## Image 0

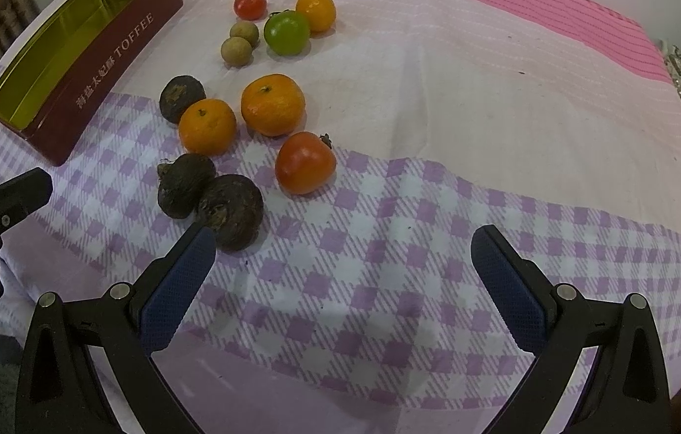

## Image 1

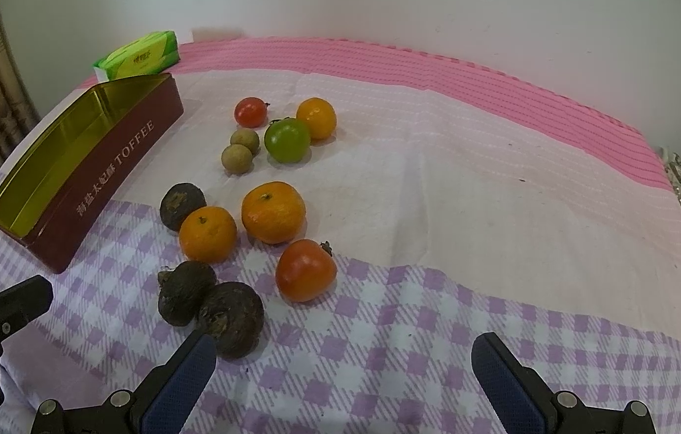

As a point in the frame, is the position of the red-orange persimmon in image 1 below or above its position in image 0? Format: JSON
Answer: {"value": "below"}
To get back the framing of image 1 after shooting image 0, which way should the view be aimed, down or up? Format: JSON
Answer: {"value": "up"}
